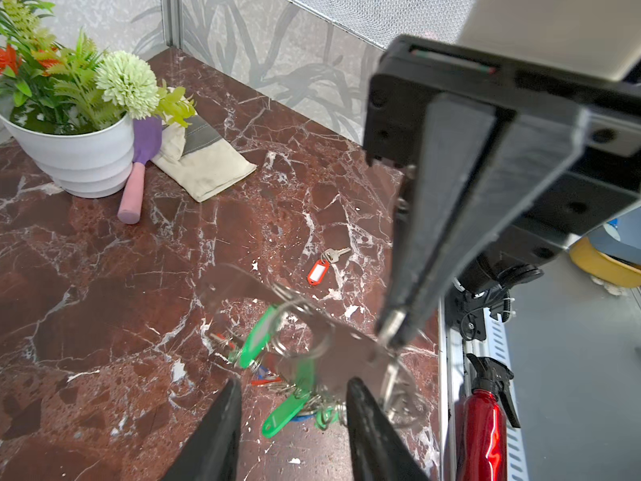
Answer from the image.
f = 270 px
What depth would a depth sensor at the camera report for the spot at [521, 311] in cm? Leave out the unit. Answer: 55.4
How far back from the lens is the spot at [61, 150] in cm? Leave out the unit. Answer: 26.7
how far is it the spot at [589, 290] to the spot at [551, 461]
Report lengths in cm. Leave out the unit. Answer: 42.9
